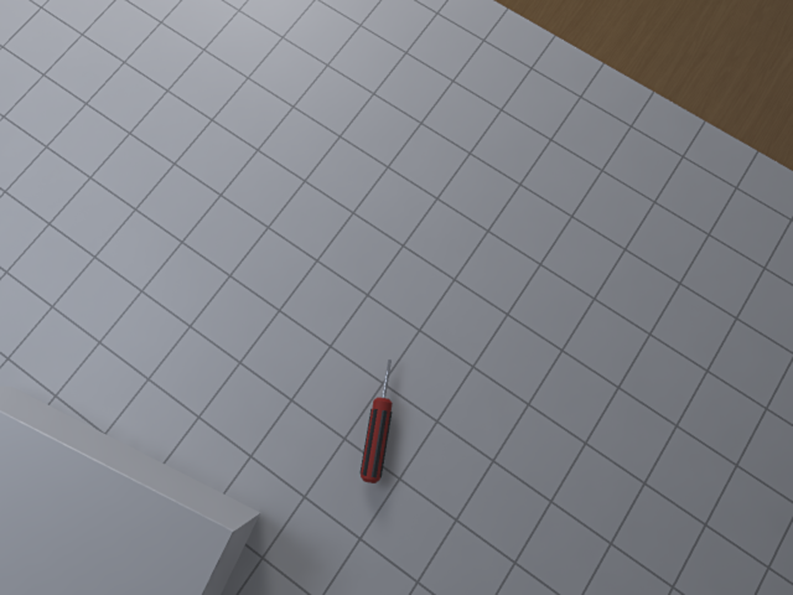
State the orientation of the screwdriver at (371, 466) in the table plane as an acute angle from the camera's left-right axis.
81 deg
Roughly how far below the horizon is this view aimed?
77 deg
